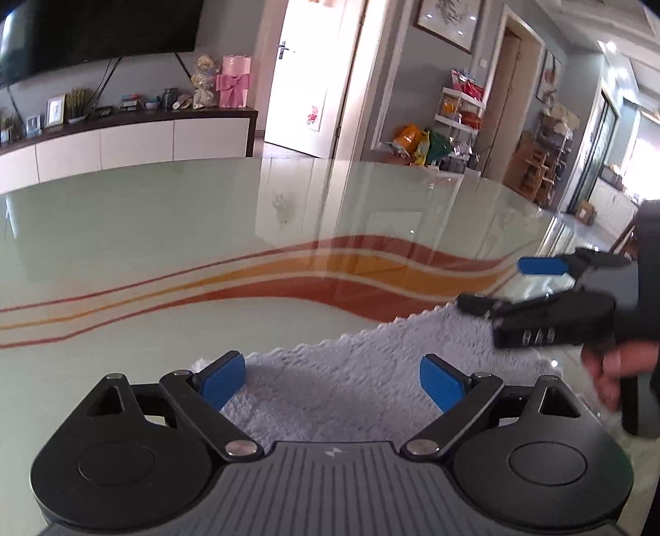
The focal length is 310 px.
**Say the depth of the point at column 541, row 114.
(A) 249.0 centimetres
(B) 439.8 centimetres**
(A)

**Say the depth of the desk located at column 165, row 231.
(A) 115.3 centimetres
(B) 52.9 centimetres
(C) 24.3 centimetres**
(C)

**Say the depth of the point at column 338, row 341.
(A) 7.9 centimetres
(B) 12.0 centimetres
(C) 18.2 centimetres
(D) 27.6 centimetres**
(C)

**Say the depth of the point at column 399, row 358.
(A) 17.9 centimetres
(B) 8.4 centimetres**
(A)

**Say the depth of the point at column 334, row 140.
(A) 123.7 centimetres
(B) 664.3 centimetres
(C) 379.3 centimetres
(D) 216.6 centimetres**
(D)

